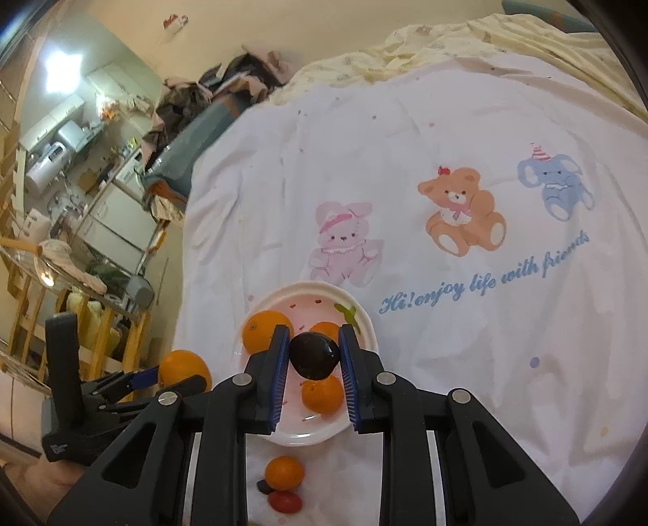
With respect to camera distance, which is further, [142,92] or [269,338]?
[142,92]

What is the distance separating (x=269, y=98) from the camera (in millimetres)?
705

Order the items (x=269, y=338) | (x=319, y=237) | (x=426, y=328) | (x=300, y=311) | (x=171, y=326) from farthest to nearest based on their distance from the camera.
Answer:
1. (x=171, y=326)
2. (x=319, y=237)
3. (x=300, y=311)
4. (x=269, y=338)
5. (x=426, y=328)

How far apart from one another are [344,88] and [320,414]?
76.2cm

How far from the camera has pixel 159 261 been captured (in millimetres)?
1914

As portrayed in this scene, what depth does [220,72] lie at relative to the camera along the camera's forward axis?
979 millimetres

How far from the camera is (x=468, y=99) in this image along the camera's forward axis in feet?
1.105

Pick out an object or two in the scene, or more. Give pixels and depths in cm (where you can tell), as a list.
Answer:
- dark fruit (264, 488)
- red tomato (286, 503)
- dark plum (315, 355): 11.8 cm
- white printed cloth (446, 162): 30.3 cm
- small mandarin (284, 472): 19.2 cm

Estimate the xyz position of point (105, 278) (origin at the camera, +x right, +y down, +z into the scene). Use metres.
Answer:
(-1.873, 0.080, 1.656)

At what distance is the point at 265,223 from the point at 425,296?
0.966ft

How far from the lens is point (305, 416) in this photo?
24.5 centimetres

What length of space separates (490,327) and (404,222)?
0.542ft

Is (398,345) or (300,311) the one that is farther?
(300,311)

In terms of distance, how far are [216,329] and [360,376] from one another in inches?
12.85

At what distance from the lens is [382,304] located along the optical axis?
0.265m

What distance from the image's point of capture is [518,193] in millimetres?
223

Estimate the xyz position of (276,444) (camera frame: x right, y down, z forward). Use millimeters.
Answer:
(-44, 204, 237)

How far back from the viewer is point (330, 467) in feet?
0.651
